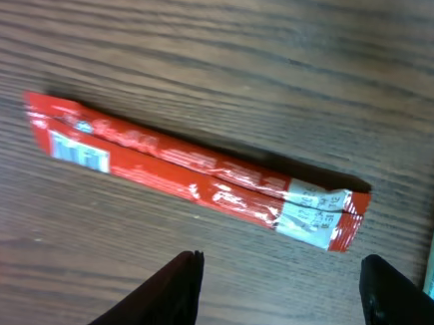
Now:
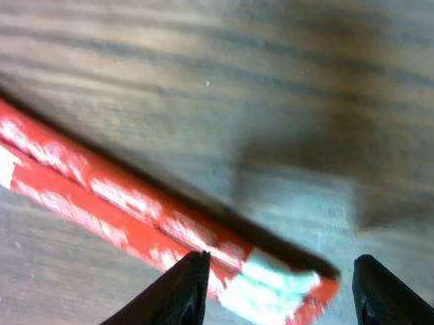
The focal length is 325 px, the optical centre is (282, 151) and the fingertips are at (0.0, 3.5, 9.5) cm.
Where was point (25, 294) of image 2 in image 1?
[94, 243]
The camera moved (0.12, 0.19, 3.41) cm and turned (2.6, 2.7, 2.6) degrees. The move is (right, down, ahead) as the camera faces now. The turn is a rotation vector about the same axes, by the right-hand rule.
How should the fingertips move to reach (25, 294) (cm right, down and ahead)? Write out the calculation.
Same point in image 1: (94, 243)
Lens distortion: small
Without the rotation = (94, 243) rotated by (-2.6, -2.7, -2.6) degrees = (75, 271)
Disparity in x = 75 - 25 = 50 px
Pixels from centre = 75 - 282 = -207 px
Depth = (focal length · move right - pixels from centre · move ahead) / disparity = (325 · 0.12 - (-207) · 3.41) / 50 = (39 - (-705.87)) / 50 = 744.87 / 50 = 14.9 cm
Right of the camera ≈ -12.0 cm
Down from the camera ≈ 6.7 cm
From the fingertips = (right, down, depth) - fingertips = (-12.0, 6.7, 14.9) - (0.0, 3.5, 9.5) = (-12.0, 3.2, 5.4) cm
If I closed now, would that point be between the fingertips? no
